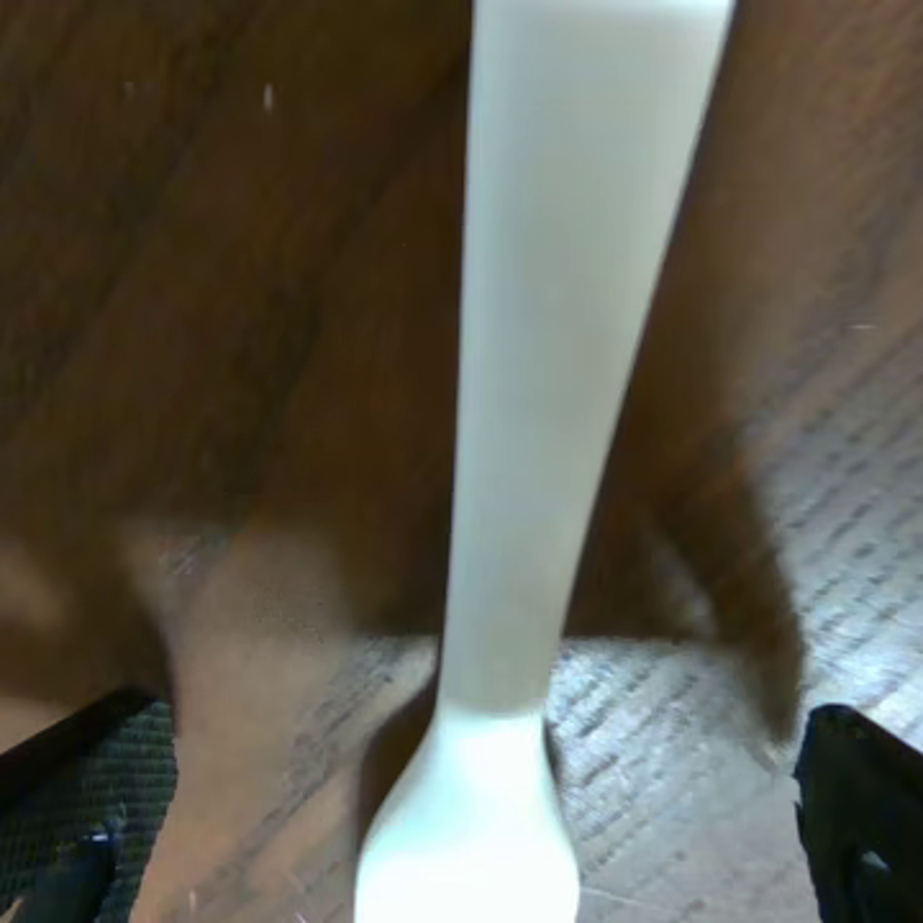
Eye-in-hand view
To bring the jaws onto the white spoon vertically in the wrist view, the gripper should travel 2.8 inches up.
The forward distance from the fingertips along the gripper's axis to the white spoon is 0.4 inches.
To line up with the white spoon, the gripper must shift right.
